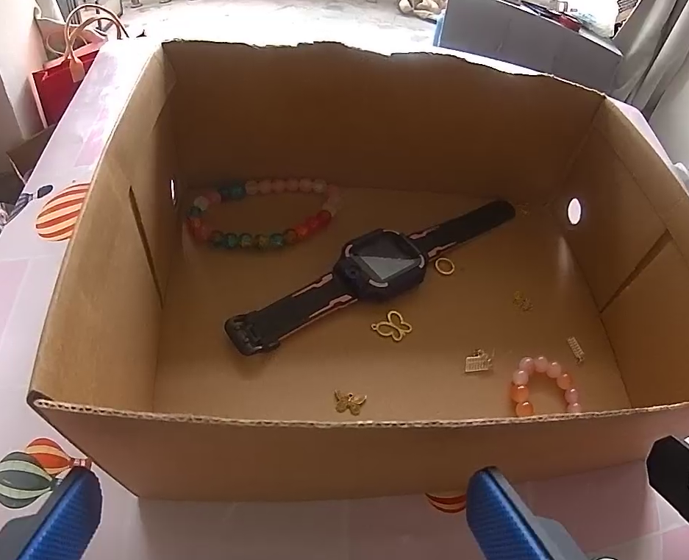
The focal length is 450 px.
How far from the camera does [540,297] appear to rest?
12.27 inches

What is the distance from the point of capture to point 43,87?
3.164 ft

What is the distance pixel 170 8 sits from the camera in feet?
6.213

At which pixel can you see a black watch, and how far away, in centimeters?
[370,278], 27.8 centimeters

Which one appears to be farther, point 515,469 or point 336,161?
point 336,161

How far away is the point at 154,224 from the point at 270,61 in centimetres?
12.8

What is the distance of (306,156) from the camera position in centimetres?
32.3

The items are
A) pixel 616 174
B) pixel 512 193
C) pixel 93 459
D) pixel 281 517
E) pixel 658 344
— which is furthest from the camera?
pixel 512 193

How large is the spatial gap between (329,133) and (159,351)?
187 mm

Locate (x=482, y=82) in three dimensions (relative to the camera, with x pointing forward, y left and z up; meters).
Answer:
(0.286, -0.099, 0.140)

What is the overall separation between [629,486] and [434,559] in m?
0.148

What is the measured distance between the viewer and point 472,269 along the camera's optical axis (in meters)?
0.317

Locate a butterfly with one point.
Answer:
(393, 326)

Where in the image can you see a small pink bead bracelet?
(543, 381)

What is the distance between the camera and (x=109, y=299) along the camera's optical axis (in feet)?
0.541

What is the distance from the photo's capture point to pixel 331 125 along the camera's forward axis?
12.03 inches

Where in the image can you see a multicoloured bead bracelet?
[260,212]

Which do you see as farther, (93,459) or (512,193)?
(512,193)

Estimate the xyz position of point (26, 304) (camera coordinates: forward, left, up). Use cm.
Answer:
(24.8, 21.0, -0.9)

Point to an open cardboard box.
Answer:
(426,455)

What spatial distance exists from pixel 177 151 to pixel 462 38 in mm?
1338

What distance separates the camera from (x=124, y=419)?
102 millimetres
